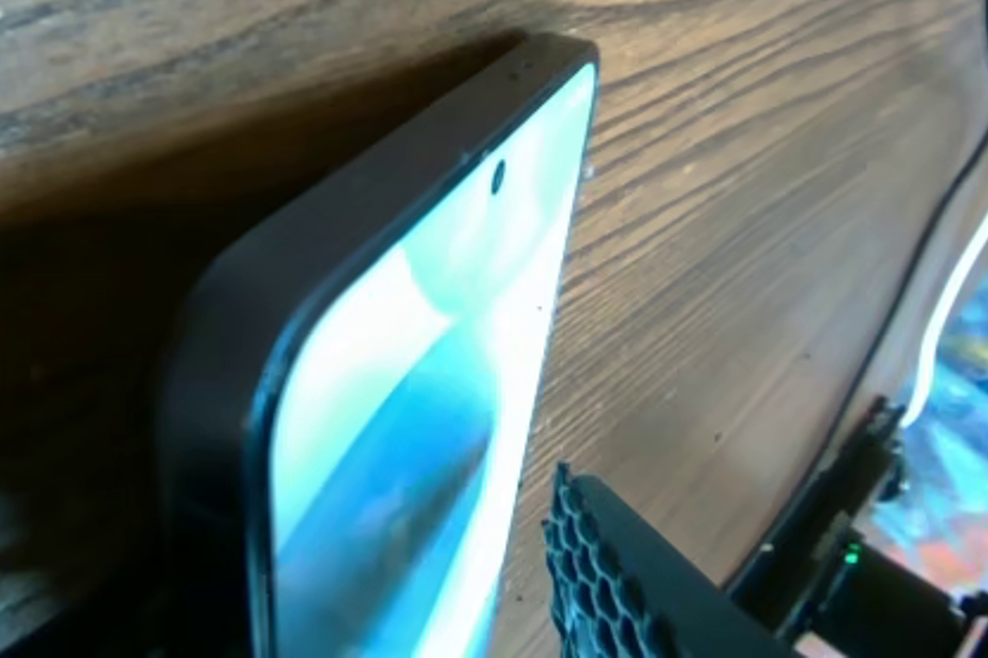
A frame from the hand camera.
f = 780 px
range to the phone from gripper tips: 4 centimeters
